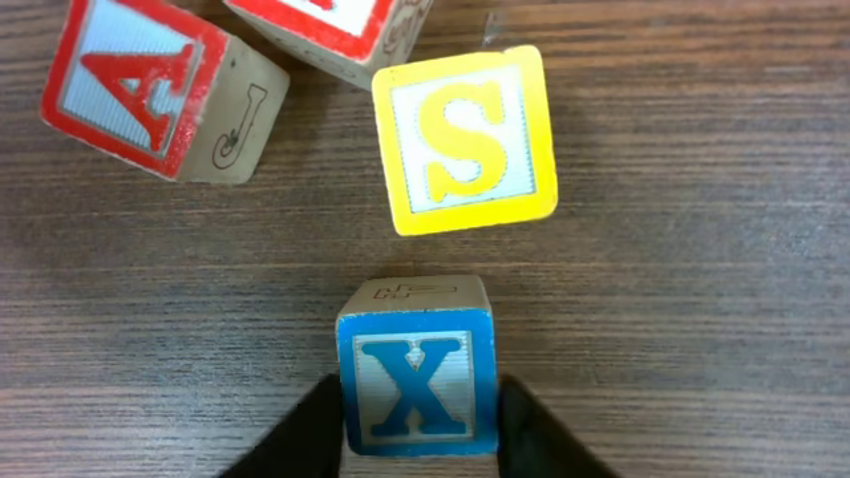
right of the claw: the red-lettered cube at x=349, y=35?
no

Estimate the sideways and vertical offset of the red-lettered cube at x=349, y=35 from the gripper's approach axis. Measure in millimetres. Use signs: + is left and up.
[12, 72]

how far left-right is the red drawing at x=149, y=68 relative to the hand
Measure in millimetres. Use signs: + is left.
49

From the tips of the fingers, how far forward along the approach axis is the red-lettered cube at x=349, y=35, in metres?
0.010

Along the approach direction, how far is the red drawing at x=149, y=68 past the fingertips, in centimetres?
1.1

